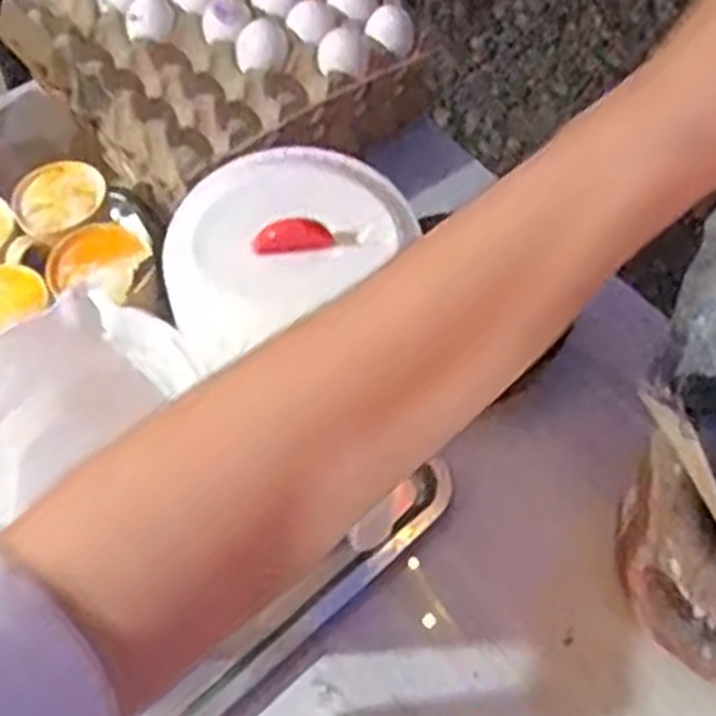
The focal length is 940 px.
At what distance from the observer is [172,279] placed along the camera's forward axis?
520mm

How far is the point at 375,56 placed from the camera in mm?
793

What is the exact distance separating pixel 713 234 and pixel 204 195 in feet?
0.931

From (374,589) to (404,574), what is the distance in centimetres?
2.4

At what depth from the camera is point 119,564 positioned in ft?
0.835

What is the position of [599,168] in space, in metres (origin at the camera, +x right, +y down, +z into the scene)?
(0.061, -0.048, 0.246)

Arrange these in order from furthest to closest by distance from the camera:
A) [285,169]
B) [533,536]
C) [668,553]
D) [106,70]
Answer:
[106,70] → [533,536] → [668,553] → [285,169]

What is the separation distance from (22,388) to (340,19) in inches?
17.92

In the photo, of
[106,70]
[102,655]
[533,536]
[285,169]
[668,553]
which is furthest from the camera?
[106,70]

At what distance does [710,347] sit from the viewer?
50.9 centimetres

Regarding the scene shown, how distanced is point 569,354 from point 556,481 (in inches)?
4.27

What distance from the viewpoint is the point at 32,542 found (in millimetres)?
255

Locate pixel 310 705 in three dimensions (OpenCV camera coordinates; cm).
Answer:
(-3.2, 22.9, 61.0)

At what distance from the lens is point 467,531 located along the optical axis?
2.284 feet

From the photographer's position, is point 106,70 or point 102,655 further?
point 106,70

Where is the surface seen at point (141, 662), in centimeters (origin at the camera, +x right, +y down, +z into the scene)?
(-6.1, 8.5, 25.7)

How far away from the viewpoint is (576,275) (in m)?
0.256

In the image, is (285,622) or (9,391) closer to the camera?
(9,391)

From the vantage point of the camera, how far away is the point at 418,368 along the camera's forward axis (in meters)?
0.252

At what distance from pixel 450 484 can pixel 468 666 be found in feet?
0.431

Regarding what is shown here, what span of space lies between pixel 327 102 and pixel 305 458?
23.01 inches

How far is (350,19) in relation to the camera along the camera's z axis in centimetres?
82.0

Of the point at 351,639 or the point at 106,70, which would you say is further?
the point at 106,70
